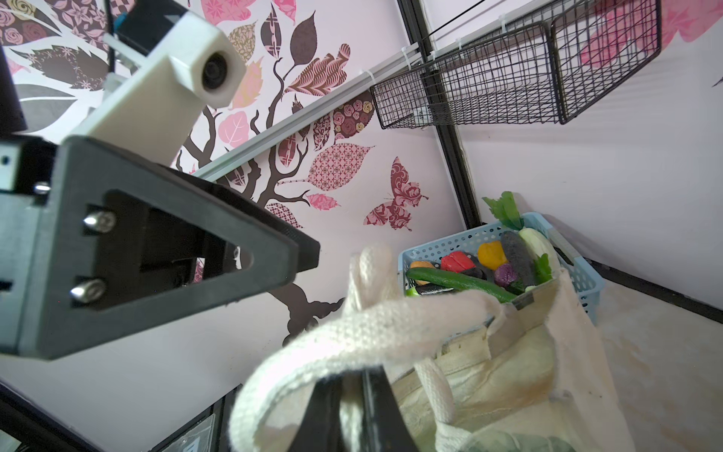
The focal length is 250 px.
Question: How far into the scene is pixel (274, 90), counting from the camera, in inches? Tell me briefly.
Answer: In camera coordinates, pixel (274, 90) has a depth of 20 inches.

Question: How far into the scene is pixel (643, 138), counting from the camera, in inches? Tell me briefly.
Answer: In camera coordinates, pixel (643, 138) has a depth of 13 inches.

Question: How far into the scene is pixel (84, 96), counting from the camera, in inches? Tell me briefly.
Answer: In camera coordinates, pixel (84, 96) has a depth of 16 inches.

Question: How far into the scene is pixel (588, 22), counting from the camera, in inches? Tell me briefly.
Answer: In camera coordinates, pixel (588, 22) has a depth of 12 inches.

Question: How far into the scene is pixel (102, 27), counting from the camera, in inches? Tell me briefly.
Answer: In camera coordinates, pixel (102, 27) has a depth of 16 inches.

